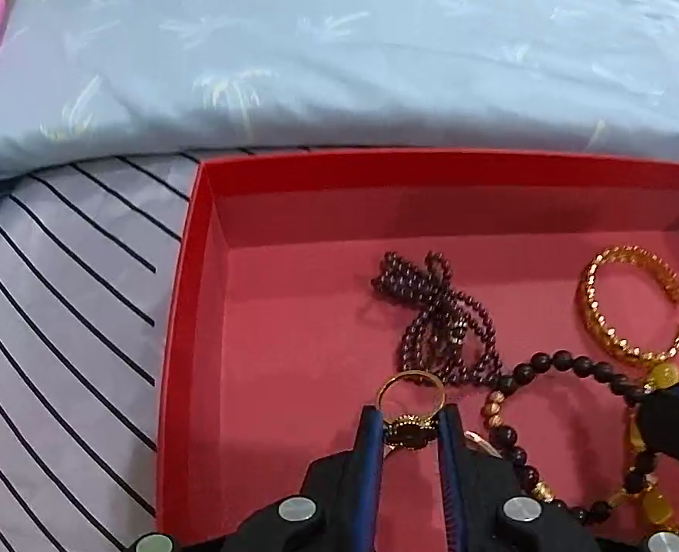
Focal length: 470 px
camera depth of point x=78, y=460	5.7 inches
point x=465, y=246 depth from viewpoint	7.6 inches
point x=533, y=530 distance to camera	2.6 inches
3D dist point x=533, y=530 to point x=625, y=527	3.9 inches
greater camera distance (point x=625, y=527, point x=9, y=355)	point x=9, y=355
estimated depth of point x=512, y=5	10.7 inches
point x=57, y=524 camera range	5.2 inches
